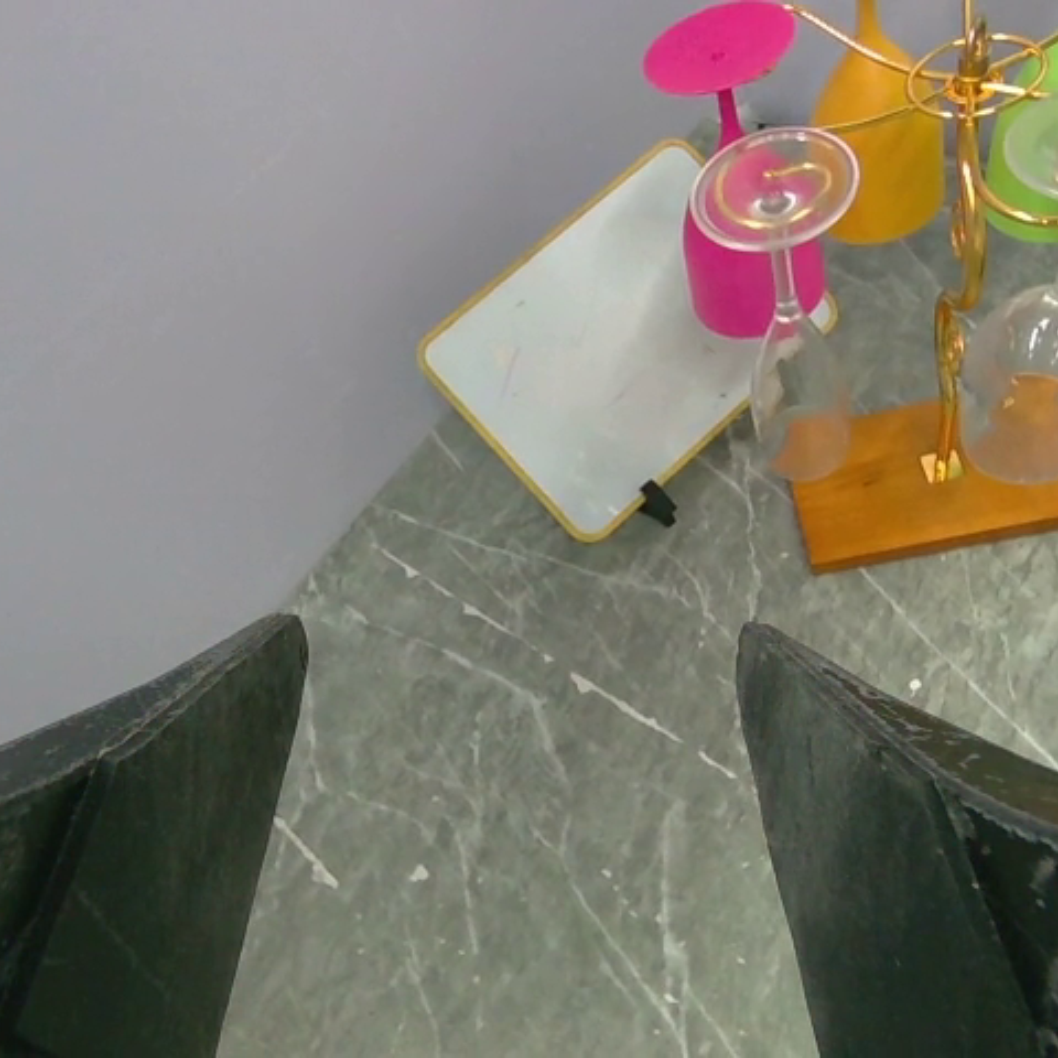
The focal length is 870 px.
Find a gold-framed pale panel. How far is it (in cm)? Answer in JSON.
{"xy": [585, 364], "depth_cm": 69.1}
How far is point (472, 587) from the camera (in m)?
0.72
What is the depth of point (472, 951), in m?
0.57
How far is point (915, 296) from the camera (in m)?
0.73
